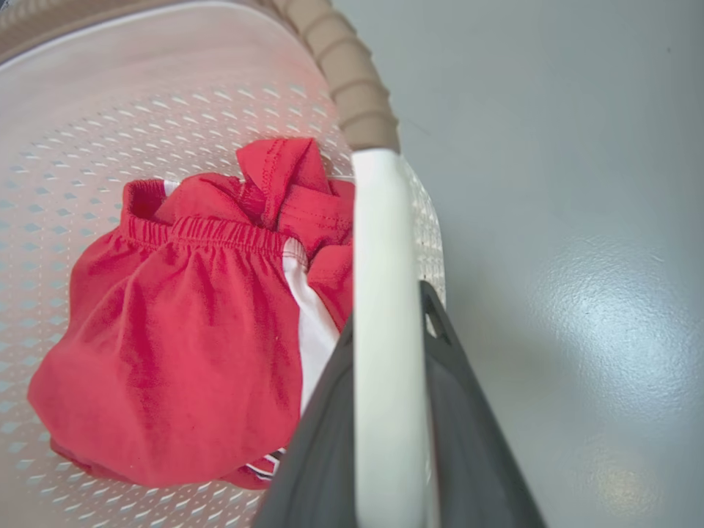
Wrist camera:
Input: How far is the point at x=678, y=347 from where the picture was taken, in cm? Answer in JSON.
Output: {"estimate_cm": 14.2}
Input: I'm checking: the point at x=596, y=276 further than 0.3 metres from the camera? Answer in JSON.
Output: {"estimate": false}
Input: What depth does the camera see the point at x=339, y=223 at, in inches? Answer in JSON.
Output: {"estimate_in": 6.8}
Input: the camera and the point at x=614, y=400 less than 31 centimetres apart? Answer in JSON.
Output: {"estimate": true}
